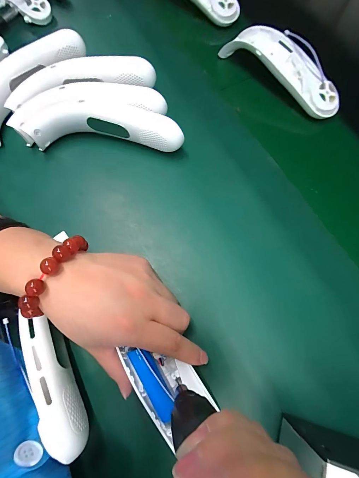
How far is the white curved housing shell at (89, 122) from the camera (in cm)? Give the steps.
Edges: (21, 128), (181, 129)
Actual size ≈ 21.0 cm
Size in pixels = √((181 − 21)² + (129 − 128)²) = 160 px
Focal length ≈ 240 px
Depth = focal length × actual size ÷ size in pixels = 240 × 21.0 ÷ 160 = 31.5 cm
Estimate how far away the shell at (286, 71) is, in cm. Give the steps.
Edges: (228, 42), (337, 112)
Actual size ≈ 19.0 cm
Size in pixels = √((337 − 228)² + (112 − 42)²) = 130 px
Depth = focal length × actual size ÷ size in pixels = 240 × 19.0 ÷ 130 = 35.1 cm
